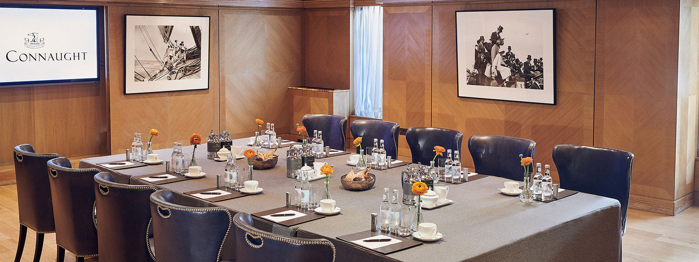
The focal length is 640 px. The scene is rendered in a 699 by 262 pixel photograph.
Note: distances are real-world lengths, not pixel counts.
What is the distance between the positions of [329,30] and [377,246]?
7.12 metres

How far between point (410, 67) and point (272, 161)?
12.8 feet

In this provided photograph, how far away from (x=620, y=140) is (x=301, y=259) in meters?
4.75

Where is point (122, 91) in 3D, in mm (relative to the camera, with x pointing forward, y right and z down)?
(8070, -2860, -502)

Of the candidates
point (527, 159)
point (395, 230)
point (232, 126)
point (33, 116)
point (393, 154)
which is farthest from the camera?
point (232, 126)

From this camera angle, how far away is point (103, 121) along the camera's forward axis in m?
8.26

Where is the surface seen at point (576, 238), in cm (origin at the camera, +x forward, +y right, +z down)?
(348, 123, 59)

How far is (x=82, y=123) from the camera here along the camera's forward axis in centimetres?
805

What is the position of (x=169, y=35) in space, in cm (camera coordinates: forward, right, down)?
(838, -236, -126)

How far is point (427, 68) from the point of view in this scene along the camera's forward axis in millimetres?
8109

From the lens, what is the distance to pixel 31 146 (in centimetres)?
476

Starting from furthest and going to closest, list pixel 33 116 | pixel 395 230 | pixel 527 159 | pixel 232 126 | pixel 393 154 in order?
pixel 232 126, pixel 33 116, pixel 393 154, pixel 527 159, pixel 395 230

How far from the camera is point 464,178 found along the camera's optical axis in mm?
4402

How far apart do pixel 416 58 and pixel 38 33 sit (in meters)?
4.54

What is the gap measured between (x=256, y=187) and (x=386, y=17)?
509cm

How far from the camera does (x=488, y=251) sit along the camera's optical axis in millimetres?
2922

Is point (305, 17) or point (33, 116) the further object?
point (305, 17)

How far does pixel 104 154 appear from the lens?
8273 mm

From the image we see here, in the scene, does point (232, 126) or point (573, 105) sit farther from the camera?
point (232, 126)

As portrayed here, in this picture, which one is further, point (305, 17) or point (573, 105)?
point (305, 17)

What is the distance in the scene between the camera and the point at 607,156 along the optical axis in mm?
4402

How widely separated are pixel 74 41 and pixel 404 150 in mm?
4385

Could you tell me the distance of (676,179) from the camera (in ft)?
20.1
